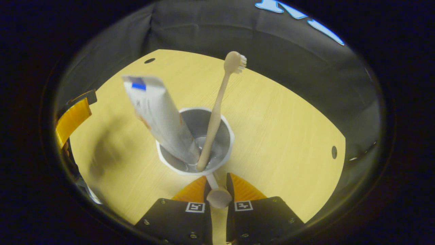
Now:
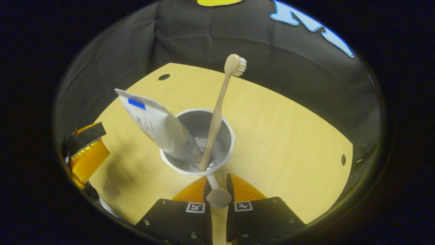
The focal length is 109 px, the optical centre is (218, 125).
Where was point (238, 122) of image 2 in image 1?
[206, 96]
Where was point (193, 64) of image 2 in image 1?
[181, 50]
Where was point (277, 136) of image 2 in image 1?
[248, 112]
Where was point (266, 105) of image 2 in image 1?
[241, 82]
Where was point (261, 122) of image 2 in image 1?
[232, 97]
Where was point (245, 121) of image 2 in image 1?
[213, 95]
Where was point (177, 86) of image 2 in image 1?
[158, 68]
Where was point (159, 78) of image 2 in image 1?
[146, 61]
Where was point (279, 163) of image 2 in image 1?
[248, 140]
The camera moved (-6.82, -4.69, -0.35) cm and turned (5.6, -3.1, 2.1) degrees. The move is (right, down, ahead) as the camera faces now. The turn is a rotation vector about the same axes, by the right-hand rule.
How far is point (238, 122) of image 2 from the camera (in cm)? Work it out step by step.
Same point in image 1: (206, 96)
Lens distortion: too large to triangulate
Estimated depth ~ 27.2 cm
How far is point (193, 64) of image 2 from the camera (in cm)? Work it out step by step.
Same point in image 1: (181, 50)
Lens distortion: too large to triangulate
Estimated depth ~ 57.4 cm
